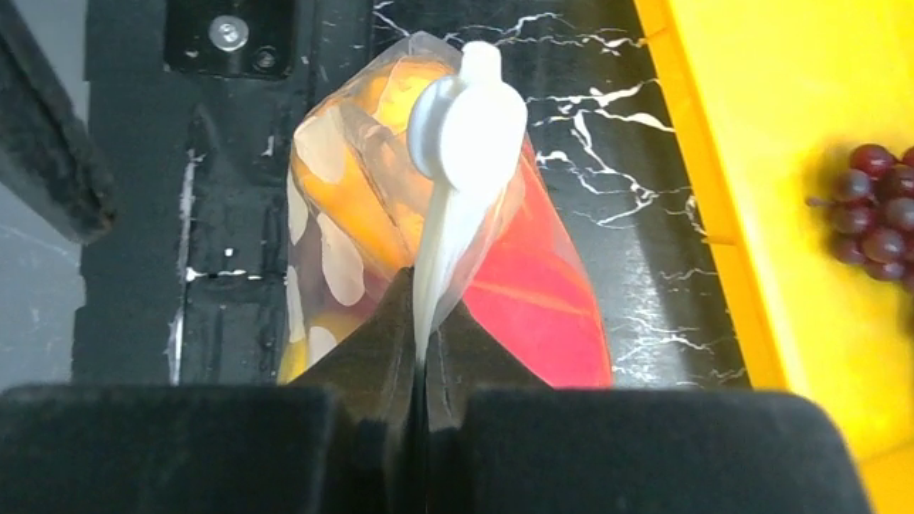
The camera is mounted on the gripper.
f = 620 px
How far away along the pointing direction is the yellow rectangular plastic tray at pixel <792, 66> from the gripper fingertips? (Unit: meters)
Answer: About 0.229 meters.
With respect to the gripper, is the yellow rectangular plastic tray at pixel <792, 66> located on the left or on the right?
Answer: For the yellow rectangular plastic tray at pixel <792, 66>, it's right.
